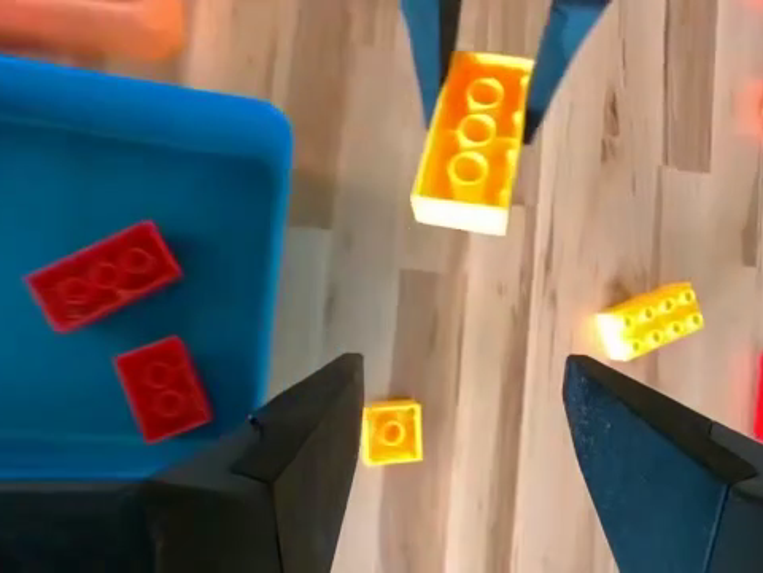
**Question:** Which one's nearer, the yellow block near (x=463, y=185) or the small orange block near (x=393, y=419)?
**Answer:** the yellow block

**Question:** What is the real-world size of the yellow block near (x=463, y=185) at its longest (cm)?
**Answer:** about 6.7cm

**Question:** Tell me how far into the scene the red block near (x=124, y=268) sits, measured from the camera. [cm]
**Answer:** about 26.7cm

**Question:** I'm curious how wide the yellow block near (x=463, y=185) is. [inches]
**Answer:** about 1.3in

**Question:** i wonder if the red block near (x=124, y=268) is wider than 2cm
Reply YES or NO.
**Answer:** YES

